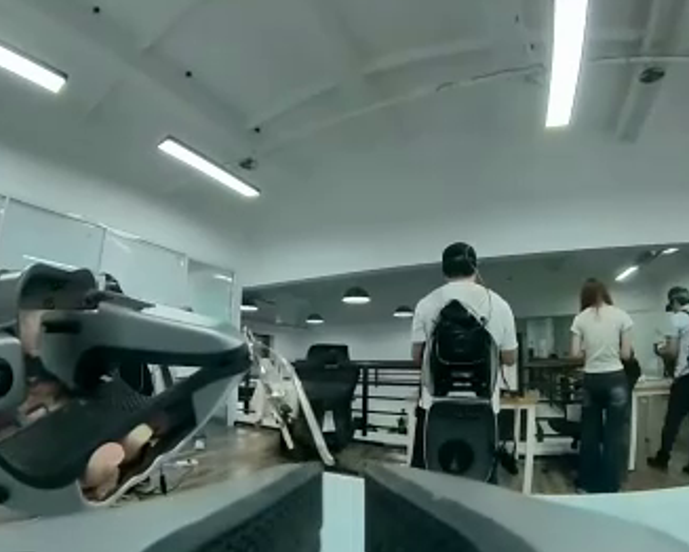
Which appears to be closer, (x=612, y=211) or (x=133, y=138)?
(x=612, y=211)

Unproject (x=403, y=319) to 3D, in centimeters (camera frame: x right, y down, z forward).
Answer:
(108.9, 78.6, 575.7)

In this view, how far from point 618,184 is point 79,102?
19.802ft

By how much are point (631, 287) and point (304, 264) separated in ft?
19.20

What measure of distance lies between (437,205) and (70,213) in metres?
4.47

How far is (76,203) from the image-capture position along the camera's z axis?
10.579 ft

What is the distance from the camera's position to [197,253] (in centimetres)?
462.9

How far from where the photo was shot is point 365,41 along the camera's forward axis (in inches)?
103.02

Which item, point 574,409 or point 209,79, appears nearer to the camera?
point 574,409

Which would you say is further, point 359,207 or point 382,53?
point 359,207

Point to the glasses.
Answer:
(285, 401)

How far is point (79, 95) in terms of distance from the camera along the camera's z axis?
2737mm

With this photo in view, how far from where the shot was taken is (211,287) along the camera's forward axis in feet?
15.74

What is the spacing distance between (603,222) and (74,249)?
234.80 inches

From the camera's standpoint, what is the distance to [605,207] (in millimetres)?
2851

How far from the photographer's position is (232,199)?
16.870 feet

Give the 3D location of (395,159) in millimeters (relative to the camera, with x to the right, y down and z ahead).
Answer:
(684, -1598, 4230)

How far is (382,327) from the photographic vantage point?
231.78 inches
